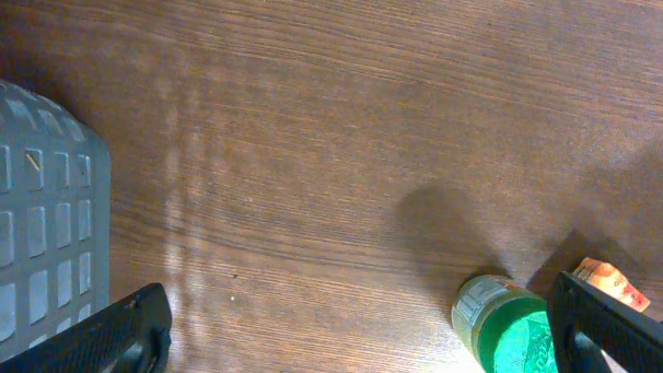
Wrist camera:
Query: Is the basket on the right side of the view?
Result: No, the basket is on the left side.
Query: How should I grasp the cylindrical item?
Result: Grip gently around its sides.
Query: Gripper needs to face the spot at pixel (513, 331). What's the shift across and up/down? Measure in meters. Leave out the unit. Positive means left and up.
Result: (-0.103, -0.113)
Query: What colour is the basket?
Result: The basket is grey.
